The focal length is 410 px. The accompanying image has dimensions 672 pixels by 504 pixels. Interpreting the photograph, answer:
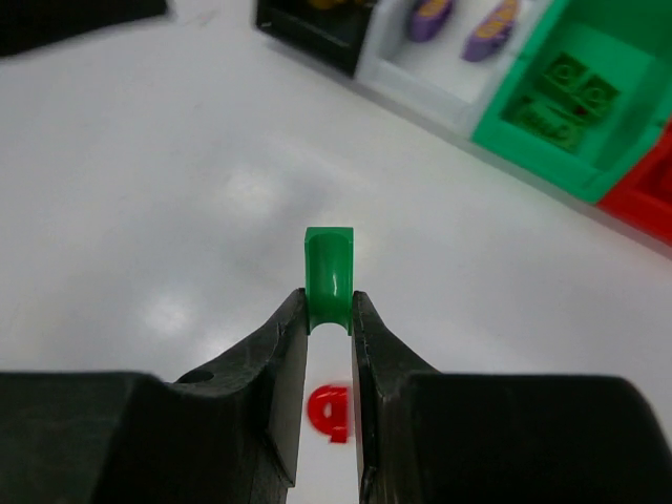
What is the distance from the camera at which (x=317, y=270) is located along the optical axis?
0.134m

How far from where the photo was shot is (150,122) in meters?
0.436

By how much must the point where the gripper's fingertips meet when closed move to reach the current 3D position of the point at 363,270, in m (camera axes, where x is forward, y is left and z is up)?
(0.242, -0.023, -0.001)

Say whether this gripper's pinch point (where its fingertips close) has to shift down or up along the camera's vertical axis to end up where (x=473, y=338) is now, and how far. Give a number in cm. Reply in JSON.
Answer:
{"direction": "down", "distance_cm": 6.2}

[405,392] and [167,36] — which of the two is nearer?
[405,392]

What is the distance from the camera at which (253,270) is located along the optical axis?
40.2 centimetres

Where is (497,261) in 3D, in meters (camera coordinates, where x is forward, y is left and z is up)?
(0.381, -0.141, -0.011)

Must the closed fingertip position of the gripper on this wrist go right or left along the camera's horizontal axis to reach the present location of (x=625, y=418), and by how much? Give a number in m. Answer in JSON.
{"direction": "right", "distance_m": 0.028}

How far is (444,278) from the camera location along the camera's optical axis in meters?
0.383

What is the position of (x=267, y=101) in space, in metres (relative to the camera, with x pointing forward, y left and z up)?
(0.425, 0.080, 0.154)

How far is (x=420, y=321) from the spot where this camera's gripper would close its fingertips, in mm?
247

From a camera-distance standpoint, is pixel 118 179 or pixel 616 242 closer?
pixel 616 242

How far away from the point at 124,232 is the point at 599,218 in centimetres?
46.3

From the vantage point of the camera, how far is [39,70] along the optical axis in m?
0.459

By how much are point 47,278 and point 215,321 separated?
0.189m

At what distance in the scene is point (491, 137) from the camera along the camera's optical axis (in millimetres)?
359

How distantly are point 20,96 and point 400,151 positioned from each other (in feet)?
1.403

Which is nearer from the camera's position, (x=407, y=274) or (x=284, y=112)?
(x=407, y=274)

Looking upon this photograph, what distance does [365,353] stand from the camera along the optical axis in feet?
0.293

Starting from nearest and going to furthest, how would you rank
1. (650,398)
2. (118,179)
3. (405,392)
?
1. (405,392)
2. (650,398)
3. (118,179)

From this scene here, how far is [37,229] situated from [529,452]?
0.527 meters

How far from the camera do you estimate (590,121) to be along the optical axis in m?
0.373

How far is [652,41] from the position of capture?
37.6cm

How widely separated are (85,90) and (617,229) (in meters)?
0.563

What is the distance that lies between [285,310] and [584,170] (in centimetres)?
31.9

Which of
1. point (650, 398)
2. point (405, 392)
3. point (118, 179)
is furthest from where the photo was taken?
point (118, 179)

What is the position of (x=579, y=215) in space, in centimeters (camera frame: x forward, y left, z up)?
(37.9, -21.7, 3.2)
